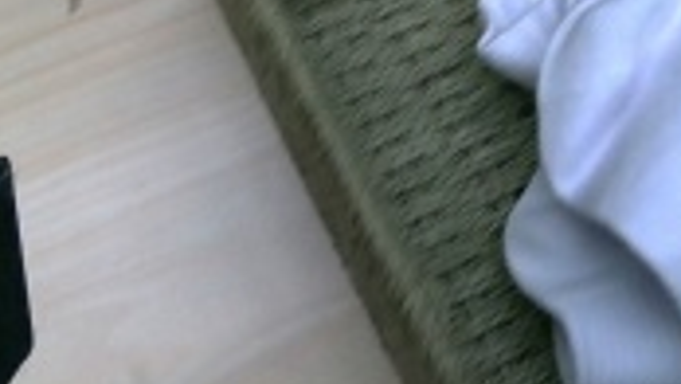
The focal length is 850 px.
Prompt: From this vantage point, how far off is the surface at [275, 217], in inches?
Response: 11.4

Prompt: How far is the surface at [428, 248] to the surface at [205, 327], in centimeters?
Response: 7.7

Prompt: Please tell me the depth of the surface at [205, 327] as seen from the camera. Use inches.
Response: 11.0

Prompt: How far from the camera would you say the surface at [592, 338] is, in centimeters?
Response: 23.4

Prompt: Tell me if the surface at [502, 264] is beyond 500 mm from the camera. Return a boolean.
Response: False

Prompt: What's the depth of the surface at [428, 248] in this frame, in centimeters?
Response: 27.5

